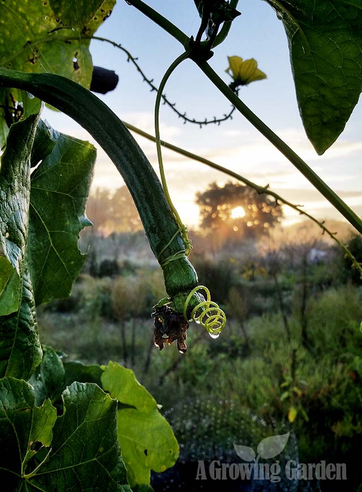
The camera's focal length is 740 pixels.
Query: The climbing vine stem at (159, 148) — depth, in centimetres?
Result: 75.9
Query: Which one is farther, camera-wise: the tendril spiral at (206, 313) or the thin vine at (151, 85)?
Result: thin vine
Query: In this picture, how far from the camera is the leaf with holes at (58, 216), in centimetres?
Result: 96.0
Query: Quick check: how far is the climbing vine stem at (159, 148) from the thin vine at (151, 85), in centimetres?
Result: 31.5
